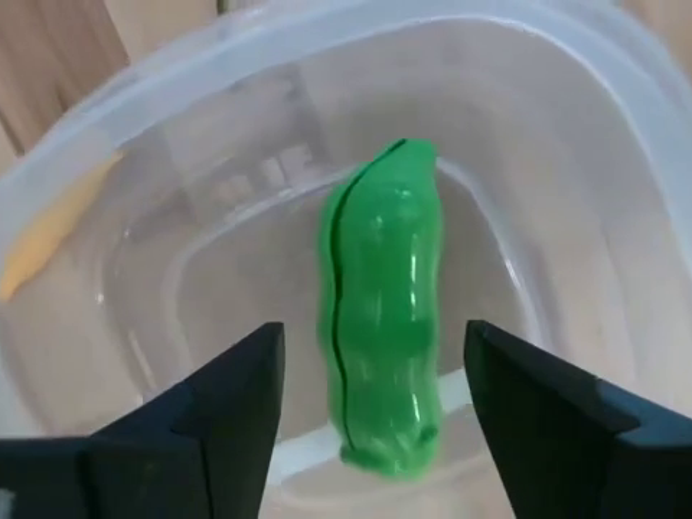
In the camera image, is it false that the tupperware seen at (x=616, y=172) isn't on the green pod seen at (x=381, y=325)'s left? -> no
If you stood in front of the camera, facing it, which way, right or left, would you turn your head to look straight at the tupperware seen at (x=616, y=172)? -> left
In a top-to-bottom list of what's in the photo, would the tupperware seen at (x=616, y=172) be placed ahead of the green pod seen at (x=381, y=325)? -> yes
If a horizontal line sweeps up the photo from its bottom edge, which would it touch first, the tupperware seen at (x=616, y=172) or the green pod seen at (x=381, y=325)? -> the green pod
